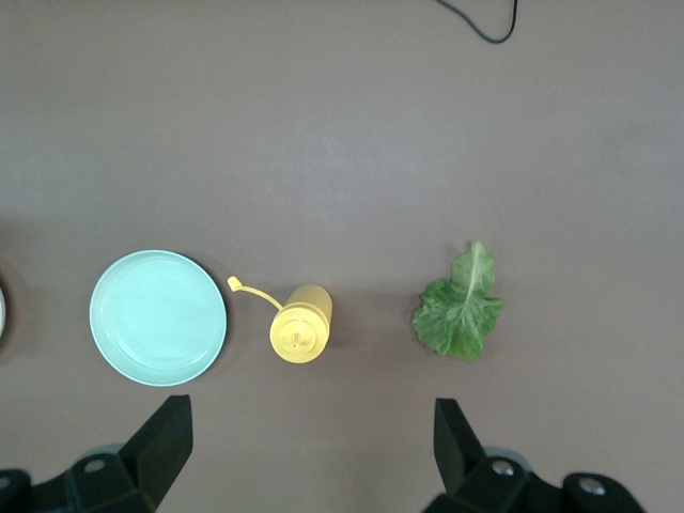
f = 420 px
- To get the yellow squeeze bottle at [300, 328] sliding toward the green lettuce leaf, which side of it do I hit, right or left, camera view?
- left
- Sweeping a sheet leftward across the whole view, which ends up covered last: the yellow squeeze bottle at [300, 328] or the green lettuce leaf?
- the yellow squeeze bottle
